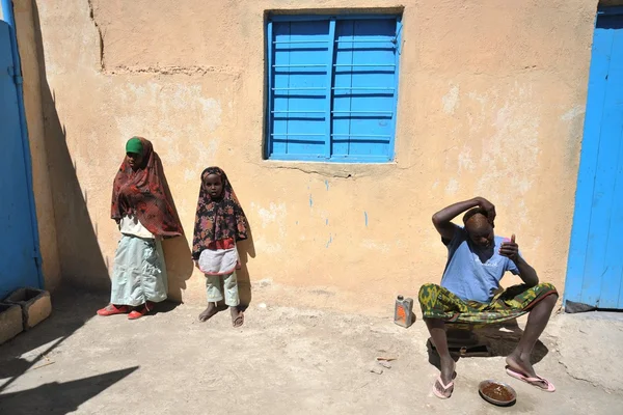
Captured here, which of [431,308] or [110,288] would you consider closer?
[431,308]

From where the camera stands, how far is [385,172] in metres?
3.69

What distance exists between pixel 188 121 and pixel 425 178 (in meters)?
2.07

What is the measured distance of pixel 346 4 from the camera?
3.53 metres

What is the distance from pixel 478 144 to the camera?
11.7 feet

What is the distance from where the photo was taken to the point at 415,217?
3.71 meters

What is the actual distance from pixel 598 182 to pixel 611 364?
4.48ft

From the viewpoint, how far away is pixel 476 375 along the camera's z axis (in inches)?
121

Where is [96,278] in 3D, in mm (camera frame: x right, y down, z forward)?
(-2093, 691, 4371)

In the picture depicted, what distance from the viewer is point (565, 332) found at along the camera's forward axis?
3.52 metres

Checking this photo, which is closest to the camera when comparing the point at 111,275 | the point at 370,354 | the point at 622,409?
the point at 622,409

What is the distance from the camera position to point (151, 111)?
395 cm

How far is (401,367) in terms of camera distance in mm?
3178

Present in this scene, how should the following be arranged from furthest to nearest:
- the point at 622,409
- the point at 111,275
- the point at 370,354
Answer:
1. the point at 111,275
2. the point at 370,354
3. the point at 622,409

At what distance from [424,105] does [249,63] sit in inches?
57.7

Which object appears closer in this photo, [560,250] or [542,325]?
[542,325]

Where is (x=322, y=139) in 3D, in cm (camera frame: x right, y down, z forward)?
(9, -58, 385)

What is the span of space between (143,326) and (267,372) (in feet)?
4.32

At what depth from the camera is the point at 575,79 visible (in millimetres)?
3391

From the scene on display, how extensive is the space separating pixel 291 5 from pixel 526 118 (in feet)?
6.76

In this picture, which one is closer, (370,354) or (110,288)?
(370,354)

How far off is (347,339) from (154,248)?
1852 mm

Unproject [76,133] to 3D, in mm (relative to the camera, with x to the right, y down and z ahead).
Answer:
(-2154, -680, 4121)
